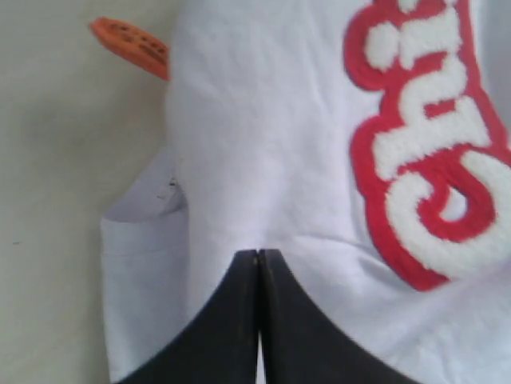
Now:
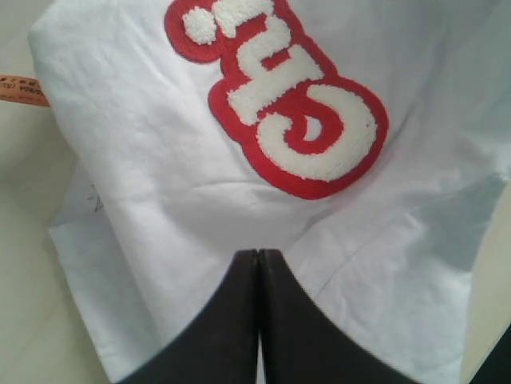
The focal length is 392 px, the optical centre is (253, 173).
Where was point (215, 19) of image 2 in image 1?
[399, 42]
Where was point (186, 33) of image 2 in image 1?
[364, 50]
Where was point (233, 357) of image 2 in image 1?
on the gripper
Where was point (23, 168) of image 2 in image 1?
[91, 133]
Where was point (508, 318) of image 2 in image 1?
out of view
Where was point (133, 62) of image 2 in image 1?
[296, 70]
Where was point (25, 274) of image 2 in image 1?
[56, 265]
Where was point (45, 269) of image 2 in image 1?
[83, 267]
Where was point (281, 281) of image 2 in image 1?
on the gripper
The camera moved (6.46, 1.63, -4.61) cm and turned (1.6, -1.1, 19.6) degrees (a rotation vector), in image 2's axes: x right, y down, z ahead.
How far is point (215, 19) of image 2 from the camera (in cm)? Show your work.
Same point in image 1: (399, 42)
Lens distortion: small
Without the rotation = (399, 42) rotated by (-1.6, 1.1, -19.6) degrees = (355, 11)
Disparity in x = 355 - 215 = 140 px
Pixels from centre = 355 - 253 = 102 px
Depth = (focal length · move right - pixels from centre · move ahead) / disparity = (392 · 6.46 - 102 · (-4.61)) / 140 = (2532.32 - (-470.22)) / 140 = 3002.54 / 140 = 21.4 cm
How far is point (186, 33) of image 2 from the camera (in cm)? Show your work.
Same point in image 1: (364, 50)
Lens distortion: small
Without the rotation = (364, 50) rotated by (-1.6, 1.1, -19.6) degrees = (325, 30)
Disparity in x = 325 - 186 = 139 px
Pixels from centre = 325 - 253 = 72 px
Depth = (focal length · move right - pixels from centre · move ahead) / disparity = (392 · 6.46 - 72 · (-4.61)) / 139 = (2532.32 - (-331.92)) / 139 = 2864.24 / 139 = 20.6 cm
